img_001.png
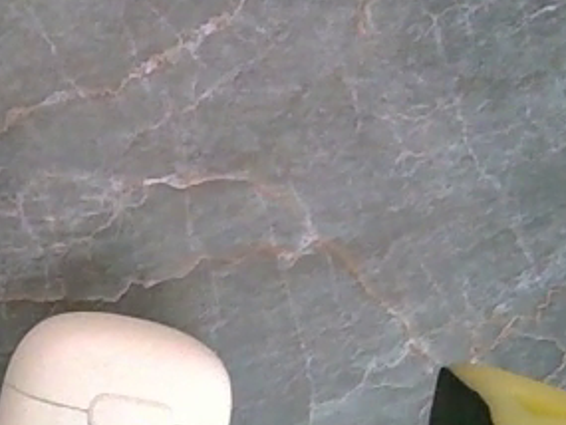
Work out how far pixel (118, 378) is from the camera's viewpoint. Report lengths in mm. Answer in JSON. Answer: {"answer_mm": 146}
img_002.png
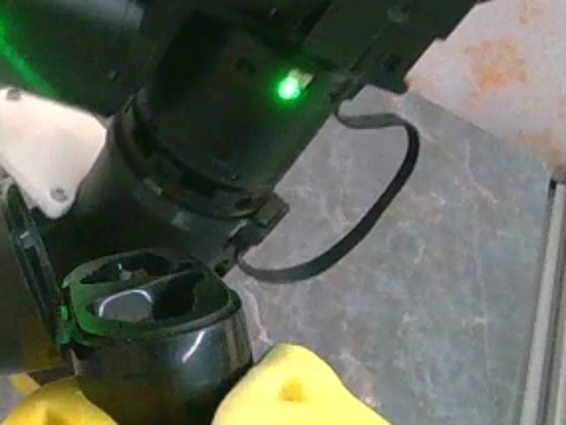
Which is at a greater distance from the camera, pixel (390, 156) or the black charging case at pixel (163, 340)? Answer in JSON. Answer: {"answer": "pixel (390, 156)"}
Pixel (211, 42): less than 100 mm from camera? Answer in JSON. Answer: {"answer": false}
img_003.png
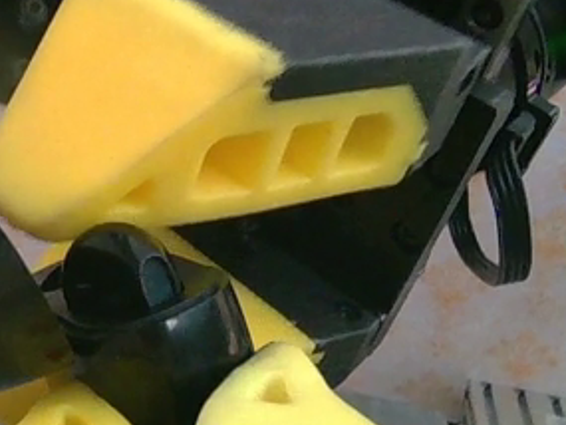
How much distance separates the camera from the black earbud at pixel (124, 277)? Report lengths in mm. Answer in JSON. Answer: {"answer_mm": 89}
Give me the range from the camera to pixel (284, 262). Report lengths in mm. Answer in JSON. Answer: {"answer_mm": 173}
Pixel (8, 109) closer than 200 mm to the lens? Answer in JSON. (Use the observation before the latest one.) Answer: {"answer": false}
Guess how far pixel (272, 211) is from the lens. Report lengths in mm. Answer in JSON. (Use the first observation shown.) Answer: {"answer_mm": 179}
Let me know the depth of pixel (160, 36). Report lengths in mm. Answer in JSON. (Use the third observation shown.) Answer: {"answer_mm": 96}
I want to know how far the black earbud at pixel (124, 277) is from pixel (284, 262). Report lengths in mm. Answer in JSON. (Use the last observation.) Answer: {"answer_mm": 85}
